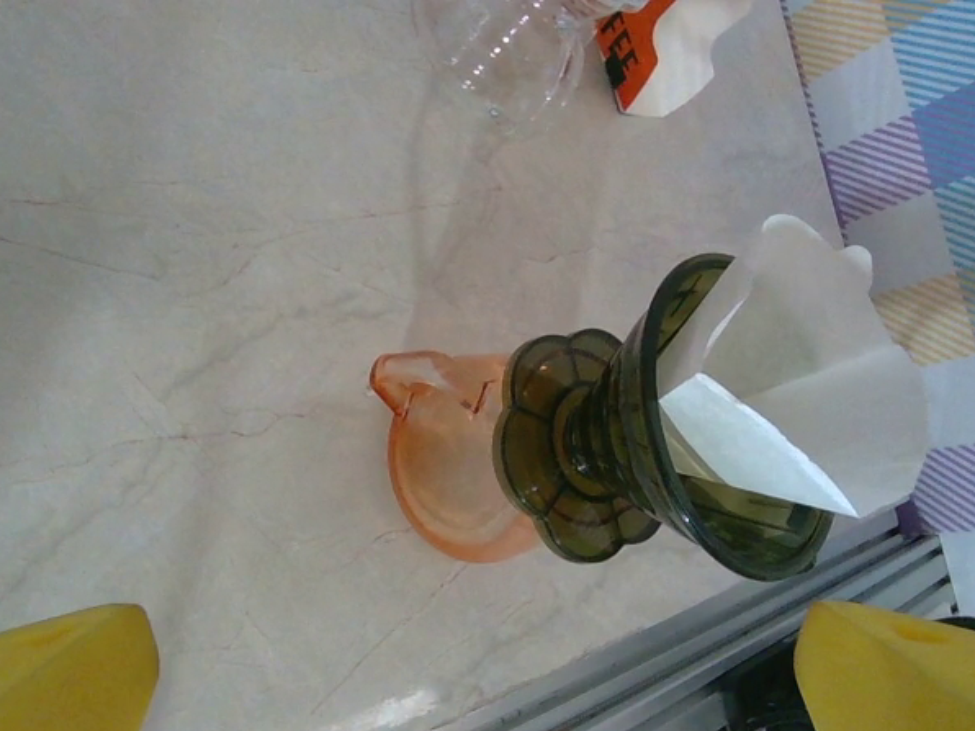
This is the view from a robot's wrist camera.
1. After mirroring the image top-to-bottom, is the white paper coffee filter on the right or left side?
right
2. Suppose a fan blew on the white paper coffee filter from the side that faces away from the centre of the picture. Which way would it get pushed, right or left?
left
